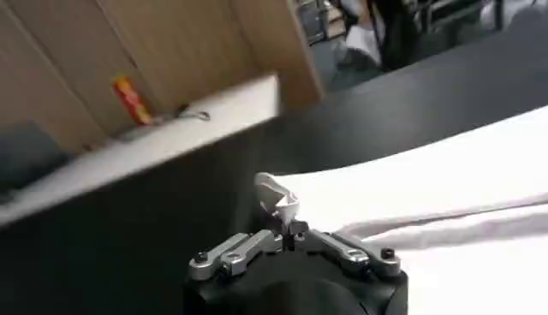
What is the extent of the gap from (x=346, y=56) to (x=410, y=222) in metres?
3.789

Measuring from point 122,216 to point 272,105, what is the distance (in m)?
0.421

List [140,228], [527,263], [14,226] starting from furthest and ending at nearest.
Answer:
[14,226], [140,228], [527,263]

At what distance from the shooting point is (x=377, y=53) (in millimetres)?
3137

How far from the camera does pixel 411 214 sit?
229 millimetres

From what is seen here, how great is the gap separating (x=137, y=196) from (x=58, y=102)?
120.8cm

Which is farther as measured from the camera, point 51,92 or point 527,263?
point 51,92

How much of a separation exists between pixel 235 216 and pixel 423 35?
1.494 m

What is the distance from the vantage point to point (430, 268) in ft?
0.627

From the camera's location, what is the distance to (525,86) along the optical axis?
336mm

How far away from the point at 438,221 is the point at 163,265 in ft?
0.942

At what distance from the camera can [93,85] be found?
133.0 cm

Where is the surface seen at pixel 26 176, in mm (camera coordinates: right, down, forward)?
(-931, 72, 1065)

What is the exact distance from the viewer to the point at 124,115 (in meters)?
1.380

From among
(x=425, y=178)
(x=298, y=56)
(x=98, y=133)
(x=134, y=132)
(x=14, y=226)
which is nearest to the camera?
(x=425, y=178)

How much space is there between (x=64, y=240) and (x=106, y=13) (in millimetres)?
1032

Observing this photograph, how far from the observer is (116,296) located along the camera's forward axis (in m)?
0.315

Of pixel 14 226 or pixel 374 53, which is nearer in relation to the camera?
pixel 14 226

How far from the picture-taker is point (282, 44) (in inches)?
40.42

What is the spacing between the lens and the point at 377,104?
45.4cm

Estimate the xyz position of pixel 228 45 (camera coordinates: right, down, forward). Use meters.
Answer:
(-0.198, -0.506, 1.273)

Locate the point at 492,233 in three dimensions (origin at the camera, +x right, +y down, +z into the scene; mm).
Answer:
(154, 52, 195)

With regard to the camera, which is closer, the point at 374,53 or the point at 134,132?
the point at 134,132
